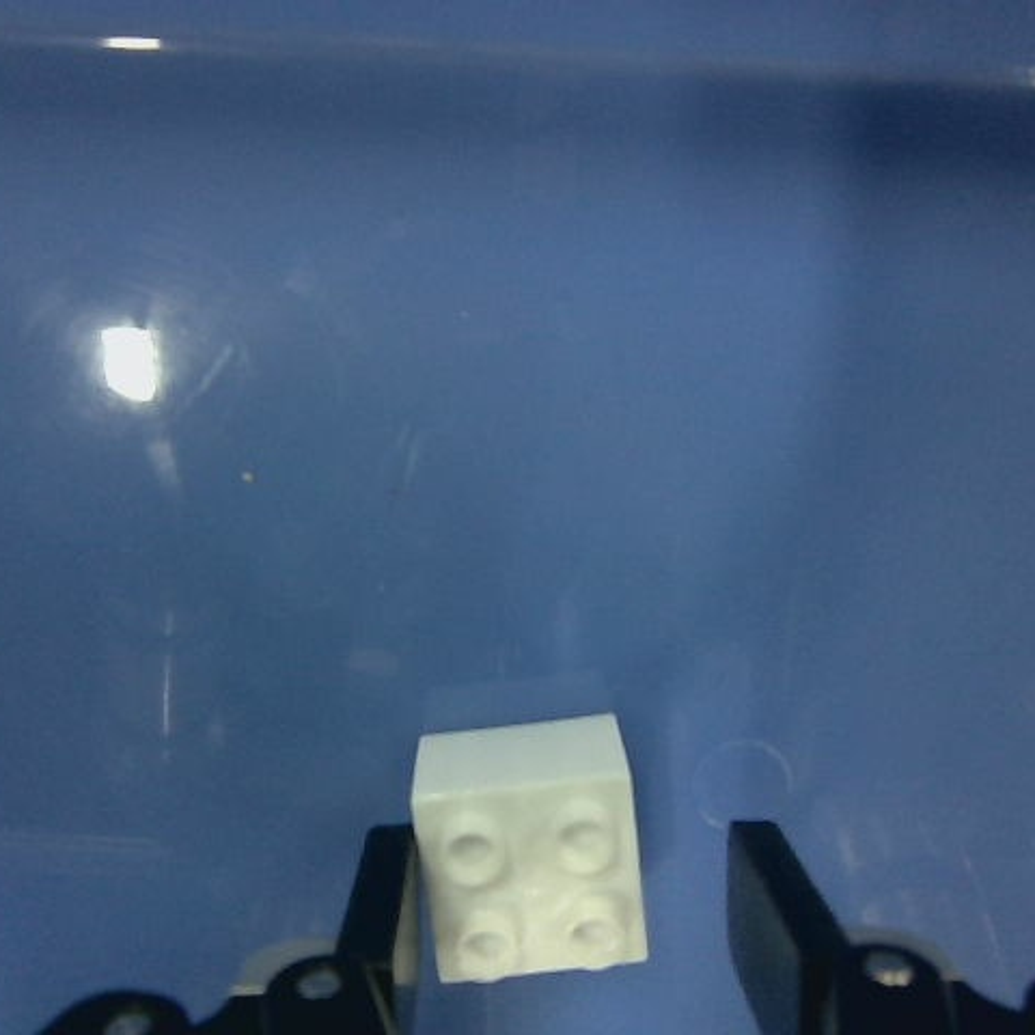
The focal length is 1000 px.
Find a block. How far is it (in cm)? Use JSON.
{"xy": [522, 809], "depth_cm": 14.5}
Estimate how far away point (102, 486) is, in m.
0.153
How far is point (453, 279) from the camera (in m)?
0.146
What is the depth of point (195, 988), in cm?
17.6
